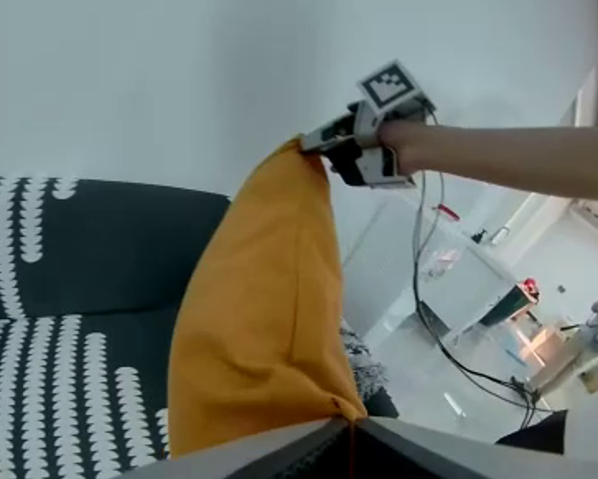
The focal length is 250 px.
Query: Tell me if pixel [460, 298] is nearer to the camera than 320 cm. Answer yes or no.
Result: Yes
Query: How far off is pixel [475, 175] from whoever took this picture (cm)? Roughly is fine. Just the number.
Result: 25
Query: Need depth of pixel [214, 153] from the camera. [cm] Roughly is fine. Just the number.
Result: 62
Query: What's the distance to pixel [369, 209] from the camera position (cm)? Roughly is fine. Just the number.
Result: 99
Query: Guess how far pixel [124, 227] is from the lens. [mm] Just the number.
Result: 529
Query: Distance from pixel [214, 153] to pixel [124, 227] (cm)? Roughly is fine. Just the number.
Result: 27
